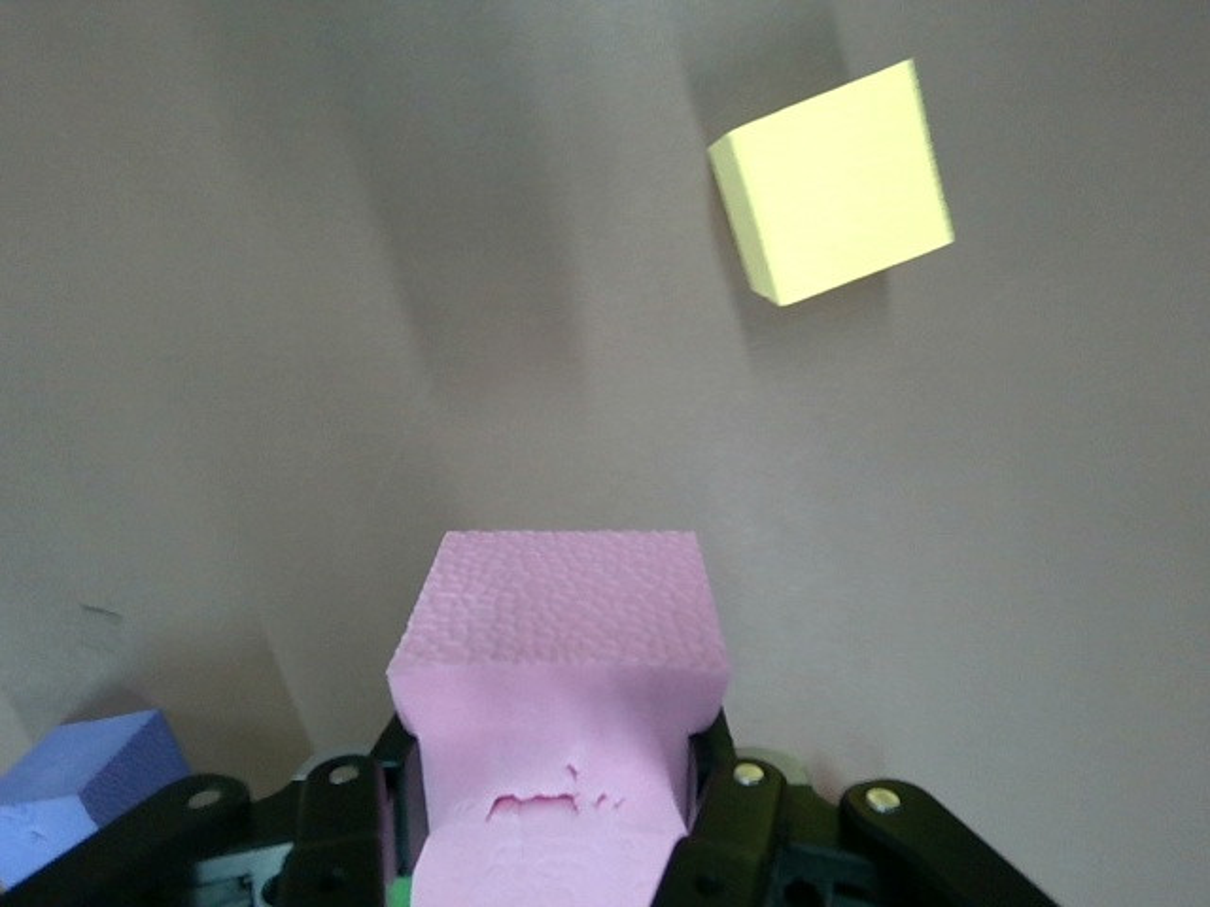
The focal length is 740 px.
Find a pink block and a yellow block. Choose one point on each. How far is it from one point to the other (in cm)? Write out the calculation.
Pink block: at (556, 671), depth ≈ 13.9 cm
Yellow block: at (829, 184), depth ≈ 24.0 cm
Gap across the image ≈ 15.5 cm
Depth gap = 24.0 - 13.9 = 10.1 cm
Straight-line distance = √(gap across the image² + depth gap²) = √(15.5² + 10.1²) = 18.5 cm
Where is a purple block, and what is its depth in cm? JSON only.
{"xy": [103, 766], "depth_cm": 34.1}
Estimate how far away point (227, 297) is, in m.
0.32
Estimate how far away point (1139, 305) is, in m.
0.31
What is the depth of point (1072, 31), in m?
0.28
